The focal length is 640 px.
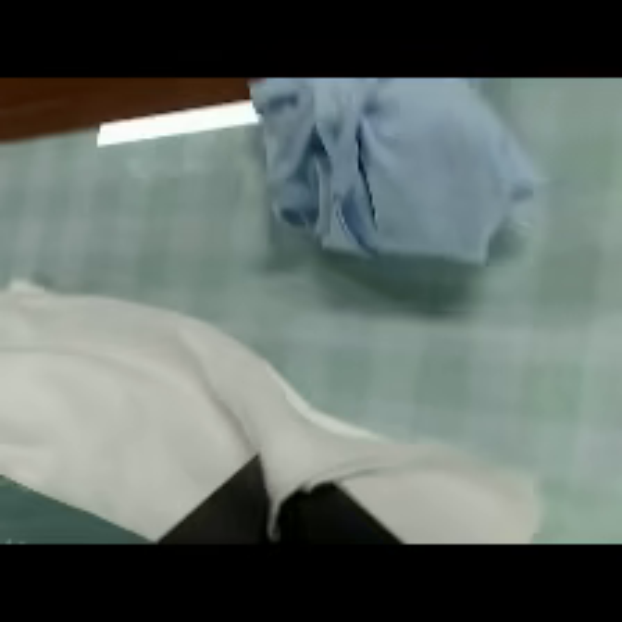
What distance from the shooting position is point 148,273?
0.663 metres

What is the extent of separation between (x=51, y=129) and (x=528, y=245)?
1.759ft

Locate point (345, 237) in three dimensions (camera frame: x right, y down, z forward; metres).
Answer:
(0.060, -0.085, 0.501)

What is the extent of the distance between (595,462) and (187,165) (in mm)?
466

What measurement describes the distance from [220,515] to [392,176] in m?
0.368

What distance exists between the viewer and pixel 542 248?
1.593ft

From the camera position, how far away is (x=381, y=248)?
1.618ft

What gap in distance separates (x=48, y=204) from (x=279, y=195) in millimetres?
340

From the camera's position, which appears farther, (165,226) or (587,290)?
(165,226)

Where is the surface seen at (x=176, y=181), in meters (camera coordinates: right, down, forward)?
(-0.098, -0.171, 0.665)

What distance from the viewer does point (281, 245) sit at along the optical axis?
59.6cm

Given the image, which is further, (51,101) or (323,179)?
(51,101)

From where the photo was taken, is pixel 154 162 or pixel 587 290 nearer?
pixel 587 290

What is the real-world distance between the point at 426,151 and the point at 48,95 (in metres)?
0.461

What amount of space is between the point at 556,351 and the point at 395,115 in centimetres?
20.9

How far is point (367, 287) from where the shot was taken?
55.0 centimetres

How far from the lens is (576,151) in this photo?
0.490m

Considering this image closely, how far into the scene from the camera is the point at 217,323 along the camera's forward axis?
616 millimetres

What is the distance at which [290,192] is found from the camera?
536mm

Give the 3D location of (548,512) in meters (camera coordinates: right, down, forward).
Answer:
(0.200, 0.120, 0.459)

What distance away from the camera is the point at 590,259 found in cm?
46.8
